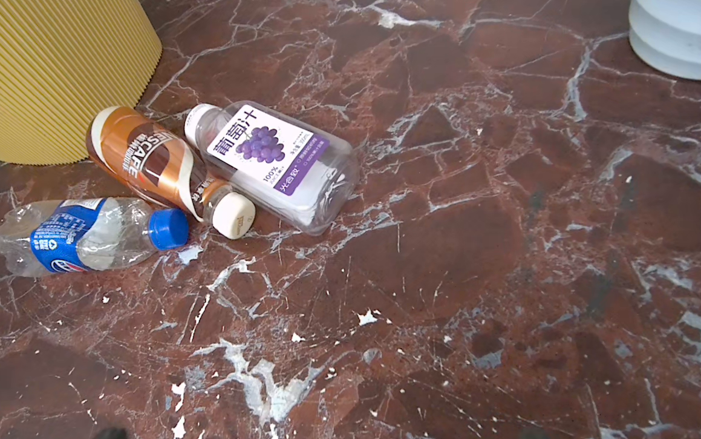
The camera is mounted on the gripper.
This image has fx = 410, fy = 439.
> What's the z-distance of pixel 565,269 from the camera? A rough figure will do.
Approximately 11 in.
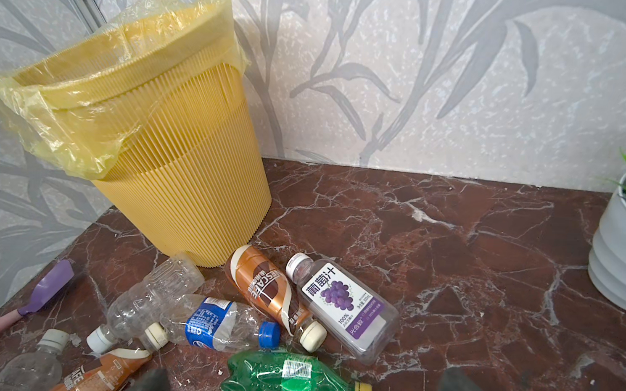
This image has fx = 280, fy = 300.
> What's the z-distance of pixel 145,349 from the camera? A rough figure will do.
Approximately 14 in.
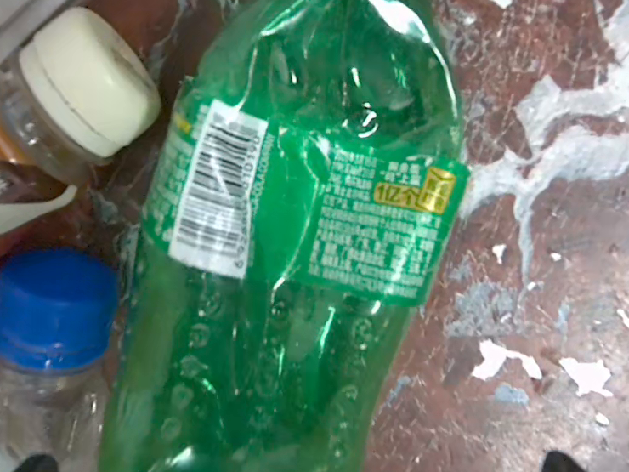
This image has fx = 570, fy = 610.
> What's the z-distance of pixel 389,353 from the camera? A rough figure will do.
Approximately 5 in.
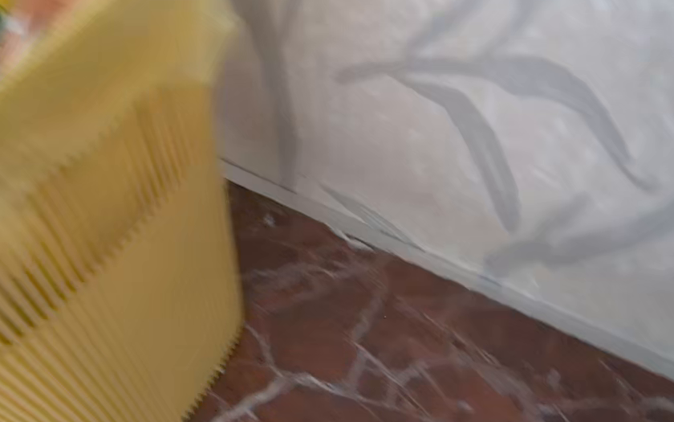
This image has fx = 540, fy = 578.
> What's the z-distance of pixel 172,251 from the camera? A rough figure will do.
Approximately 11 in.
